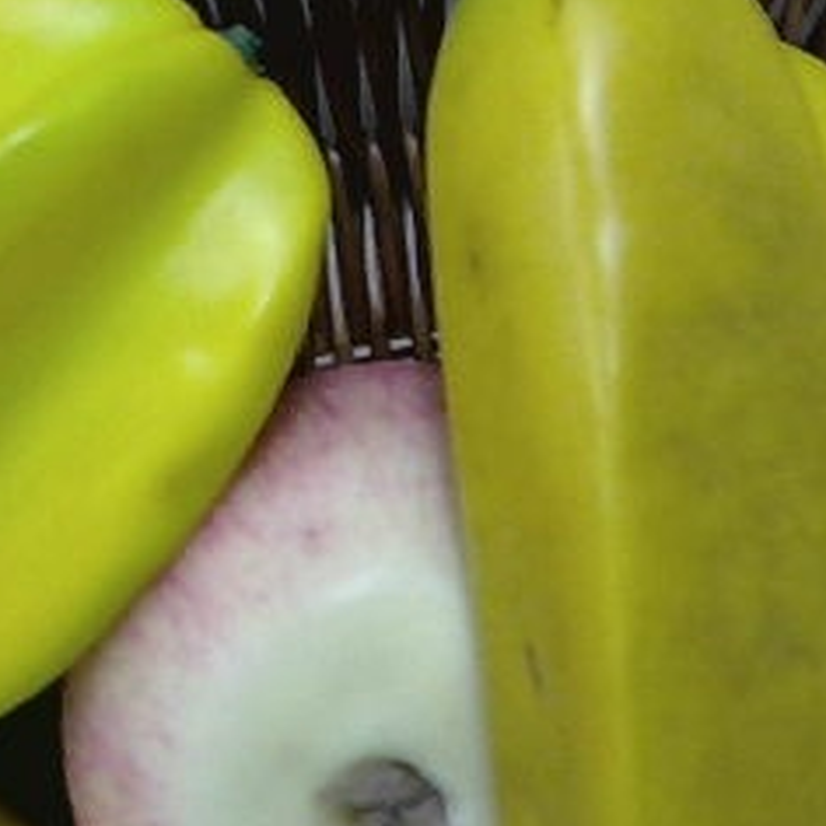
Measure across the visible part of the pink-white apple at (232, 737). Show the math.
Real size: about 4.7 cm
Endpoints: (68, 754), (479, 714)
Size in the image = sqrt((479 - 68)^2 + (754 - 714)^2) = 413 px
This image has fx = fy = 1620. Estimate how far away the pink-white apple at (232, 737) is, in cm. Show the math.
Distance = focal length * real size / size in the image = 1620 * 4.7 / 413 = 18.4 cm
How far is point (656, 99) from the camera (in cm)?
14.7
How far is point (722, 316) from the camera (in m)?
0.143
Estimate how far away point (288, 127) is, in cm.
18.2
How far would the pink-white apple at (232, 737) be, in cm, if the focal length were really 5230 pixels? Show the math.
Distance = focal length * real size / size in the image = 5230 * 4.7 / 413 = 59.5 cm
